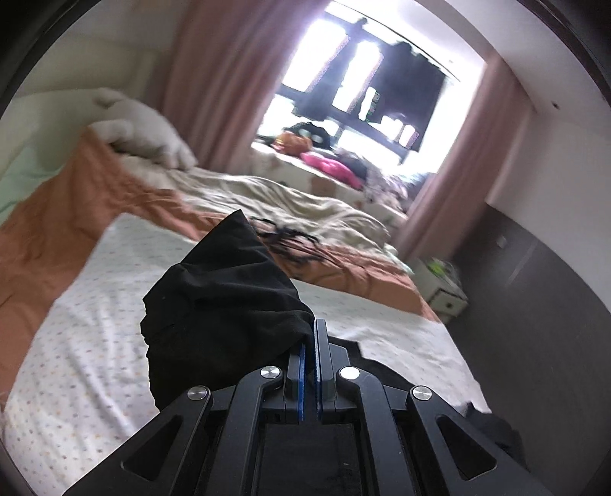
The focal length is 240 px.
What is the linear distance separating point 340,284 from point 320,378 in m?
0.655

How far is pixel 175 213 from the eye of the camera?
1.900 feet

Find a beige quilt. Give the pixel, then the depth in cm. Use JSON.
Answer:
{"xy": [290, 206], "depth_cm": 104.3}

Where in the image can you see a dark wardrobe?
(535, 275)

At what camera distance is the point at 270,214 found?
2.869 ft

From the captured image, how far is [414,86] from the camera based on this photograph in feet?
4.165

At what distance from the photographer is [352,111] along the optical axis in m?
1.657

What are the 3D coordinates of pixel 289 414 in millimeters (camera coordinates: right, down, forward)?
(-5, 48, 65)

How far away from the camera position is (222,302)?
0.121 meters

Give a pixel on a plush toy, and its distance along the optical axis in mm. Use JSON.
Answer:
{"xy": [144, 134], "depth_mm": 571}

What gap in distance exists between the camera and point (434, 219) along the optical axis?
4.843ft

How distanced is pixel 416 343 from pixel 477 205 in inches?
57.38

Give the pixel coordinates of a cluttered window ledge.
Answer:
(328, 164)

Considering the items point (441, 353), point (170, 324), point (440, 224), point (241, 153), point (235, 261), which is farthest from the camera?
point (440, 224)

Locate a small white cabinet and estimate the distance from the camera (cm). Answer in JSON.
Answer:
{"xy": [443, 290], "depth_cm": 139.3}

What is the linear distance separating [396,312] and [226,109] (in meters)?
1.287

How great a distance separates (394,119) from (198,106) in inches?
62.96

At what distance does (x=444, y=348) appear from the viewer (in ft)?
2.506

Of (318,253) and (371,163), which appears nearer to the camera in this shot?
(318,253)

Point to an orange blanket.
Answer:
(95, 191)

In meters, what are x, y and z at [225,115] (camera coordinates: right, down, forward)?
(-0.440, -0.813, 1.038)

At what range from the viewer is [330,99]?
1.416 metres

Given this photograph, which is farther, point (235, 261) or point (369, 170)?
point (369, 170)
